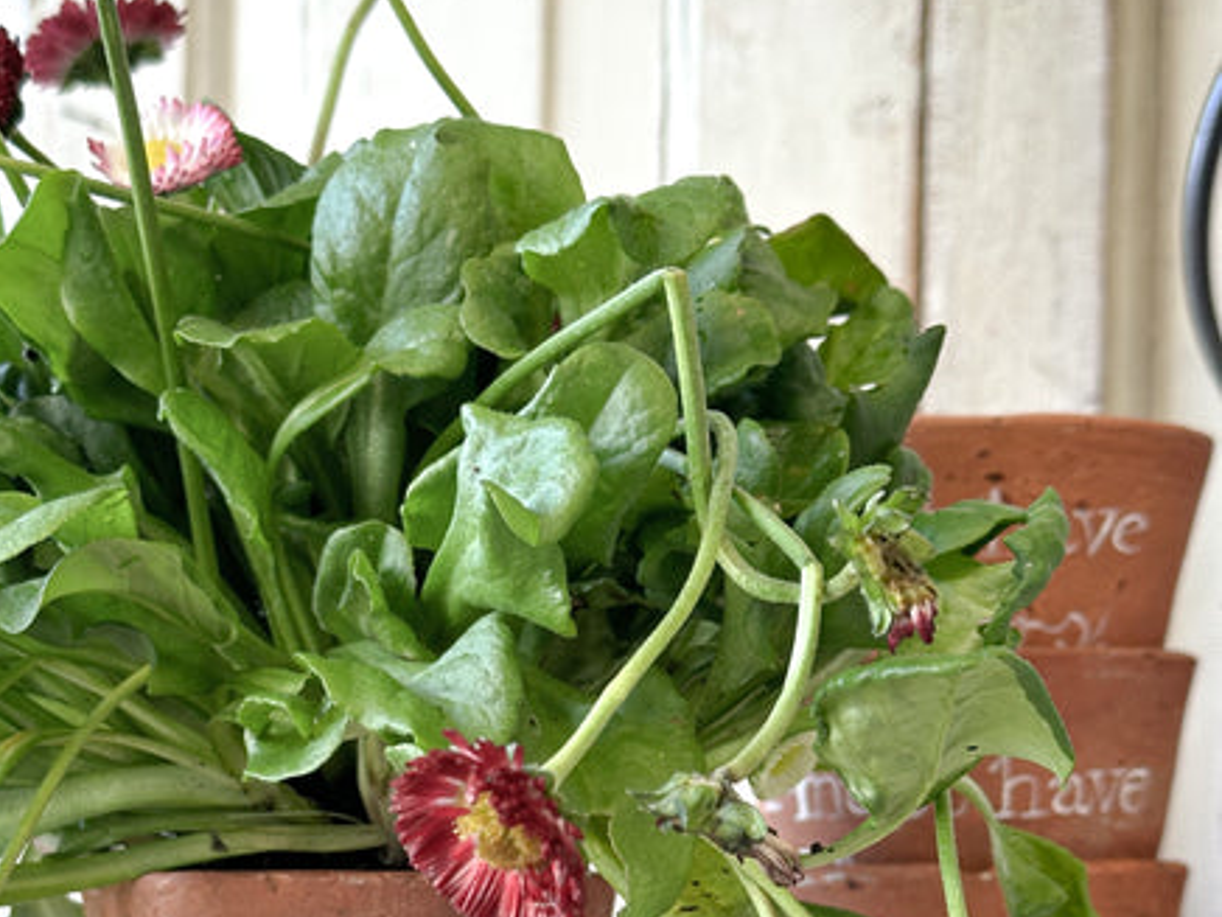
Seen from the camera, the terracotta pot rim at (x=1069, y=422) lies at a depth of 70.7 cm.
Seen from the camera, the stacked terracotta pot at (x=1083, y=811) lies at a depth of 71.5 cm.
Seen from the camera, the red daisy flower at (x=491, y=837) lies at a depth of 45.0 cm.
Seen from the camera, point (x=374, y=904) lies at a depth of 56.8 cm.
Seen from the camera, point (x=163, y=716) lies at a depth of 58.2 cm.
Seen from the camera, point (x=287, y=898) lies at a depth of 56.9 cm.
